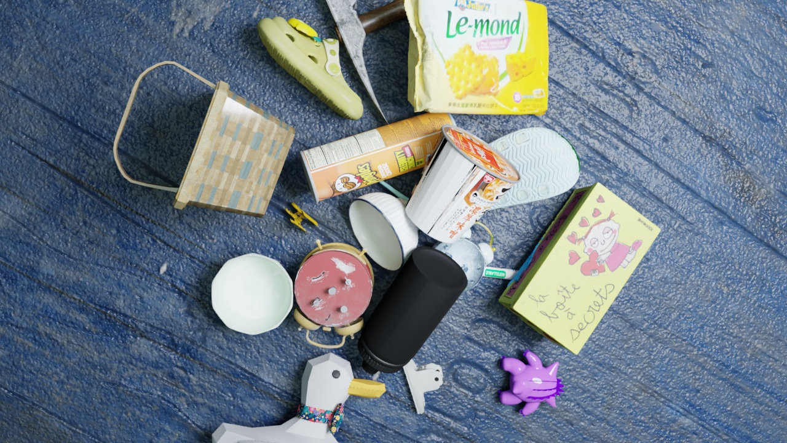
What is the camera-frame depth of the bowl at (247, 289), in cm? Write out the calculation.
Edges: (210, 293), (293, 293)
Actual size across the line of sight: about 12.2 cm
Apparent size = 293 - 210 = 83 px
Focal length: about 560 px
Depth = focal length * actual size / apparent size = 560 * 12.2 / 83 = 82.3 cm
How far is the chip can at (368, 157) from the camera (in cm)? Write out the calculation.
Edges: (304, 169), (454, 122)
Actual size across the line of sight: about 22.3 cm
Apparent size = sqrt((454 - 304)^2 + (169 - 122)^2) = 157 px
Depth = focal length * actual size / apparent size = 560 * 22.3 / 157 = 79.5 cm
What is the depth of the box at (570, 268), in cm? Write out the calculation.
Edges: (624, 201), (534, 329)
Actual size across the line of sight: about 22.8 cm
Apparent size = sqrt((624 - 534)^2 + (329 - 201)^2) = 156 px
Depth = focal length * actual size / apparent size = 560 * 22.8 / 156 = 81.8 cm
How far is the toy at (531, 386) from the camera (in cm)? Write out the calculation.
Edges: (527, 349), (527, 415)
Actual size across the line of sight: about 10.1 cm
Apparent size = 415 - 349 = 66 px
Depth = focal length * actual size / apparent size = 560 * 10.1 / 66 = 85.7 cm
